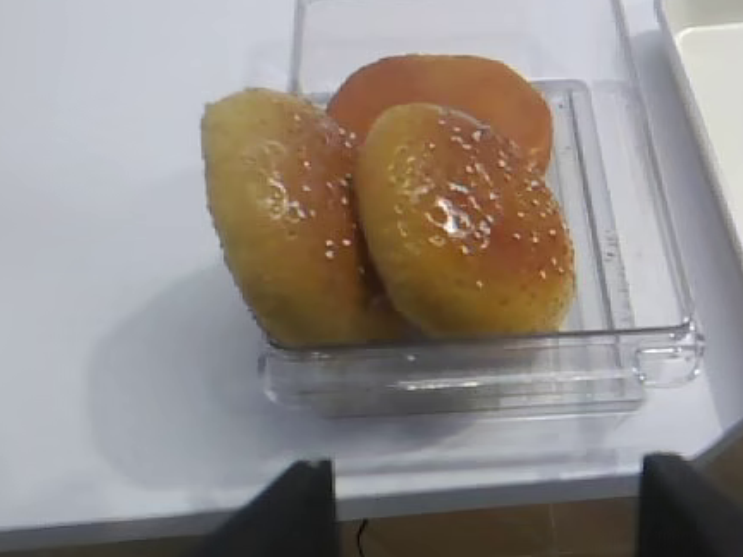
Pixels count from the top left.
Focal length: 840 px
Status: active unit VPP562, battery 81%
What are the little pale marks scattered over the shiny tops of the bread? White specks, like sesame seeds
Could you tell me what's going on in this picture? Some golden-brown buns are piled in a clear plastic container on a white surface. Part of a pale tray shows at the right edge, and two dark, blurry gripper fingers poke in at the bottom.
How far do the arm's fingertips sit from the point located at 441,88 (mm)? The fingertips are 274mm from the point located at 441,88.
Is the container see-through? Yes, it's clear
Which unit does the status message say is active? VPP562
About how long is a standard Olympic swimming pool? 50 metres
